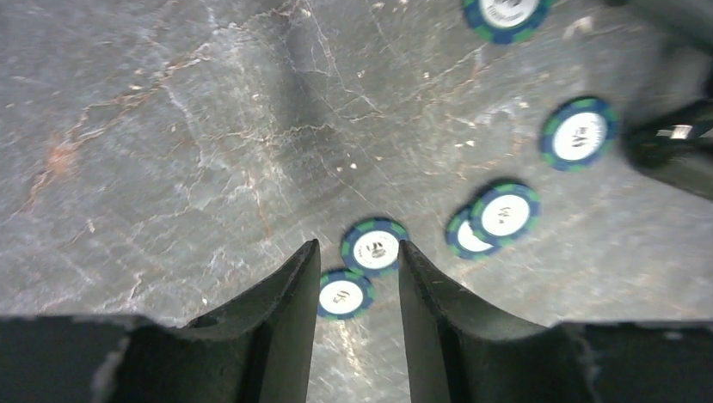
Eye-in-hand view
depth to the surface at (x=581, y=328) (inches)	1.3
the surface at (x=544, y=167)-the desk at (x=165, y=123) closer to camera	desk at (x=165, y=123)
the surface at (x=476, y=32) depth value (inches)	6.4
